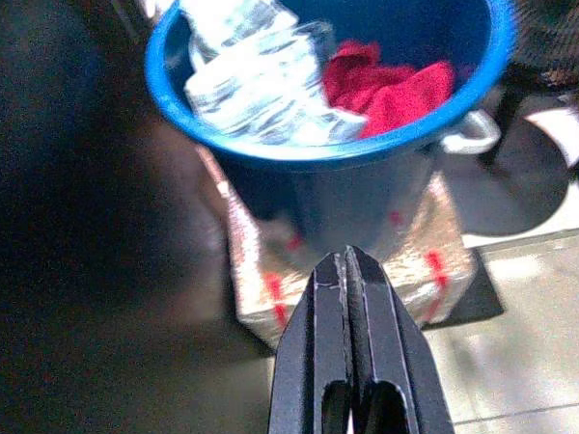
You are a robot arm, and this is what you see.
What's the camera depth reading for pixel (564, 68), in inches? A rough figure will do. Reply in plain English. I'd say 20 inches.
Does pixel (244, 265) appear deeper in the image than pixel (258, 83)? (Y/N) Y.
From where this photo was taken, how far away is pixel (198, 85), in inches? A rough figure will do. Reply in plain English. Around 13 inches.
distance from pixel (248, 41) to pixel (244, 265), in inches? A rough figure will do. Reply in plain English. Approximately 12 inches.
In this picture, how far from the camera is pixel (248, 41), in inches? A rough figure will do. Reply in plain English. Somewhere near 14 inches.
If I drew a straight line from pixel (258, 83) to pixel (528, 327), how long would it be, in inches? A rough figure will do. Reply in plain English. Straight line: 27 inches.
